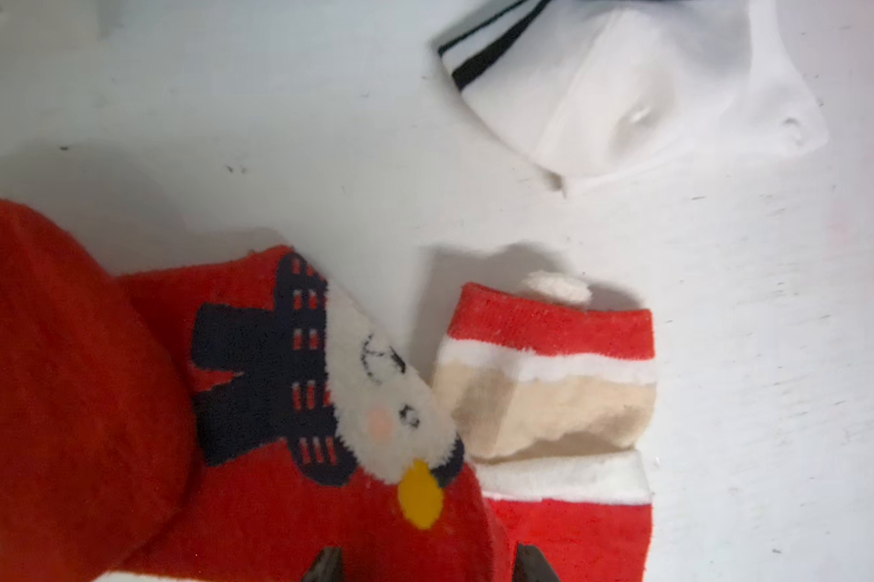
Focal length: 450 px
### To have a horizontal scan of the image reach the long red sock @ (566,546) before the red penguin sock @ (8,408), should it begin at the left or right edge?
right

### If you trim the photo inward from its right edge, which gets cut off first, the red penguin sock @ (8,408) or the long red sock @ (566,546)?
the long red sock

